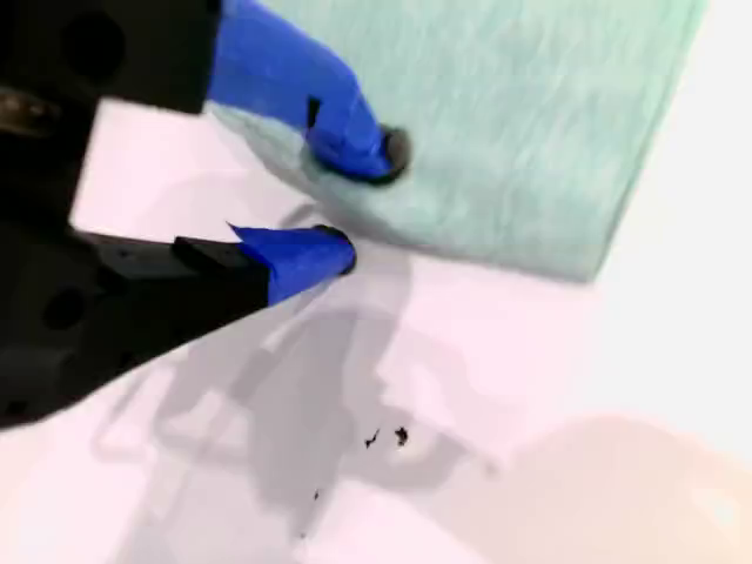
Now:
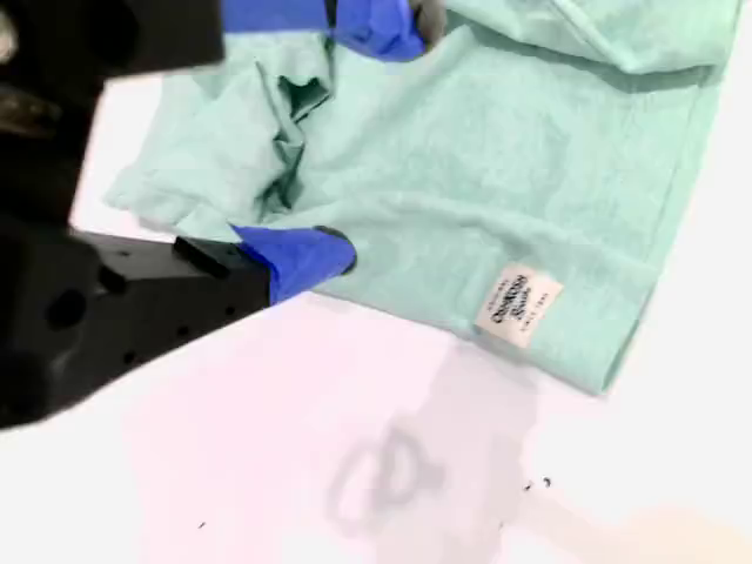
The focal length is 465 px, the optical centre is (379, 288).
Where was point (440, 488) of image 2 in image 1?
[207, 470]
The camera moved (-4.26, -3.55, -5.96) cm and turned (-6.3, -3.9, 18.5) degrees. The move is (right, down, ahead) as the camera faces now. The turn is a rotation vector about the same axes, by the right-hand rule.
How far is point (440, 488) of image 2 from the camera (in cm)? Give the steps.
In image 1: (207, 470)
Lens distortion: small
With the camera's turn undone = (207, 470) rotated by (6.3, 3.9, -18.5) degrees = (302, 448)
Parallax in x = 302 − 440 = -138 px
Pixels from centre = 302 − 379 = -77 px
Depth = (focal length × move right − pixels from centre × move ahead) / parallax = (465 × (-4.26) − (-77) × (-5.96)) / (-138) = (-1980.9 − 458.92) / (-138) = -2439.82 / (-138) = 17.7 cm
